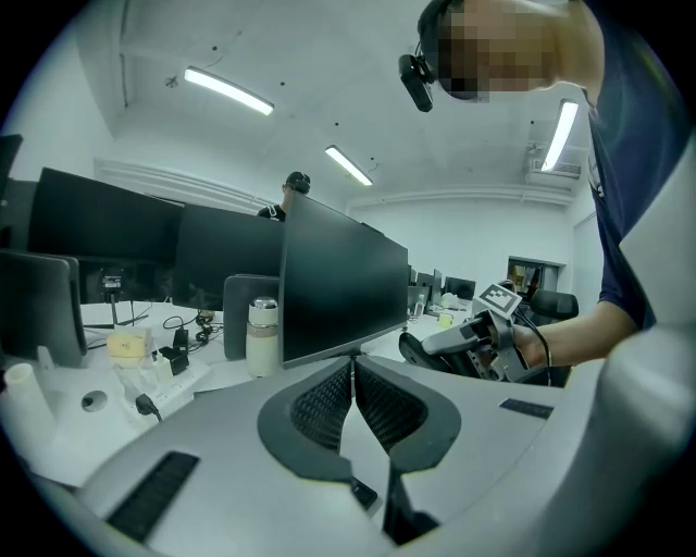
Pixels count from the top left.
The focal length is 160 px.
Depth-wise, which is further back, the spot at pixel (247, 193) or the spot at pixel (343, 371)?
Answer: the spot at pixel (247, 193)
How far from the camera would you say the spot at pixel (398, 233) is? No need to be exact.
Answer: 3.6 meters
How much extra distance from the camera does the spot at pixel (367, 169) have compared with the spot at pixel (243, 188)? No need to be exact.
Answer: 1.0 meters
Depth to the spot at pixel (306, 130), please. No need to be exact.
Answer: 2.3 meters
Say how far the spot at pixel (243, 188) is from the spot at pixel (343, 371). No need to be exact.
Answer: 3.3 meters
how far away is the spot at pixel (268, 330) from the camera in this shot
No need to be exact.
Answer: 0.4 meters
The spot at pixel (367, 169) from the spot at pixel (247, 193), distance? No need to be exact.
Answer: 2.6 meters
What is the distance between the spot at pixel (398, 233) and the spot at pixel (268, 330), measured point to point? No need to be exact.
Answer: 3.7 meters
